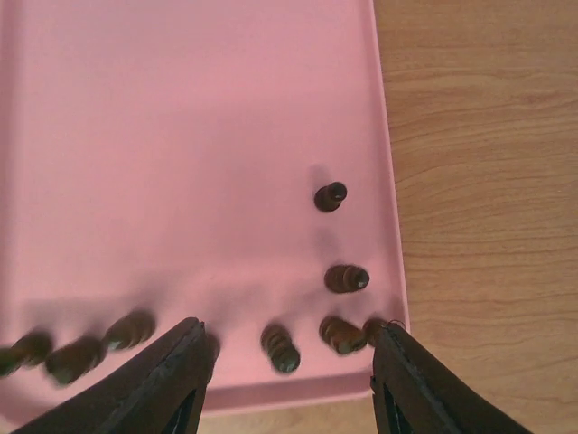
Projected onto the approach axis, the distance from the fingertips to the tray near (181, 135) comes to 13.7 centimetres.
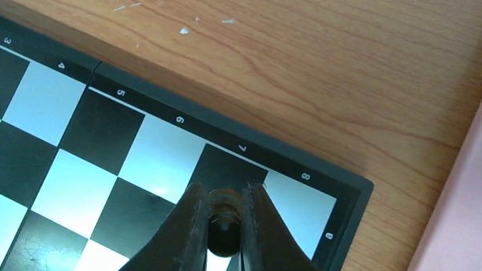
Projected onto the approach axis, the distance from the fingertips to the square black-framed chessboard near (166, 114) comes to 5.8 centimetres.
